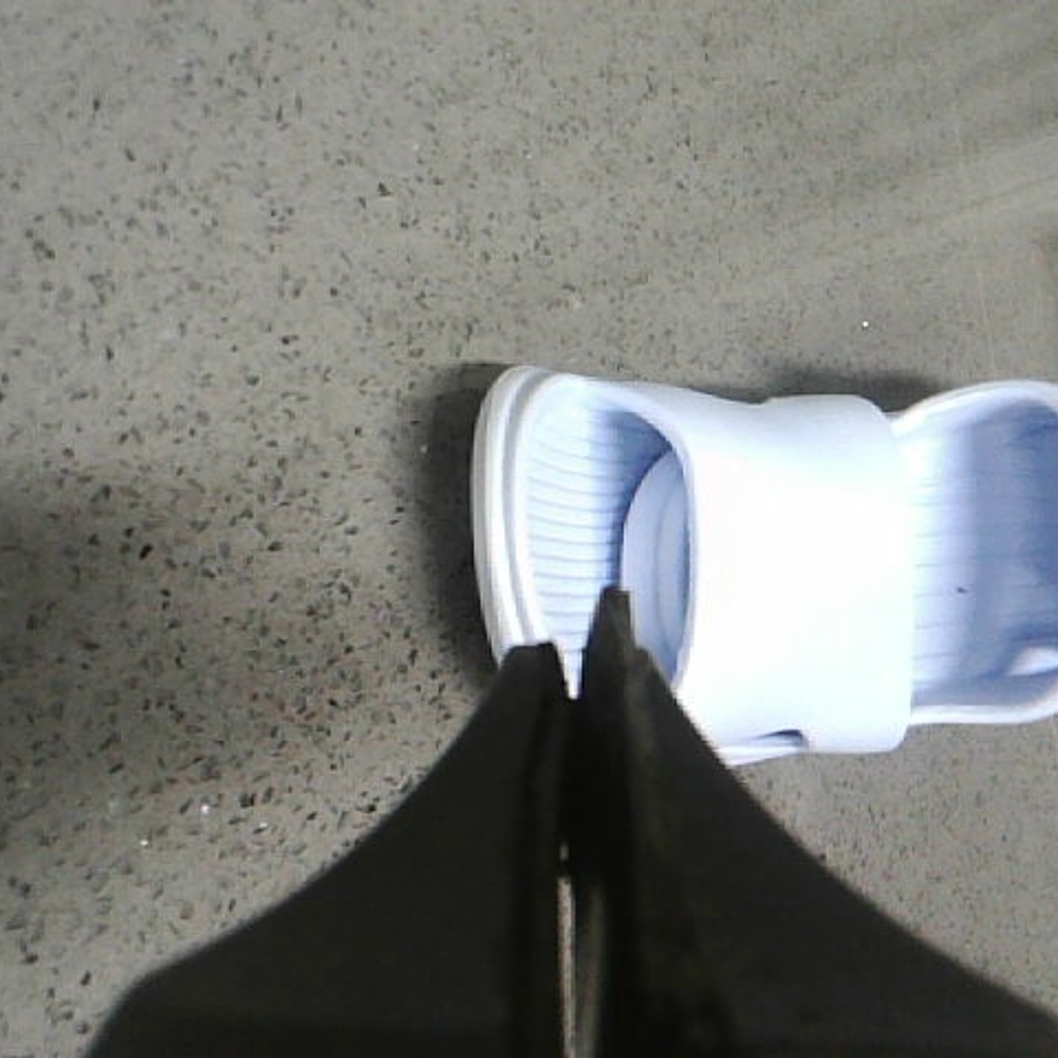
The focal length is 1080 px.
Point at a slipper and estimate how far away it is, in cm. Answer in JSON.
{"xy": [845, 574], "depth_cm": 26.7}
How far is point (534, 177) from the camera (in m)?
0.29
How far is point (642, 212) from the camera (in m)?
0.32
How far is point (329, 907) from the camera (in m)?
0.07
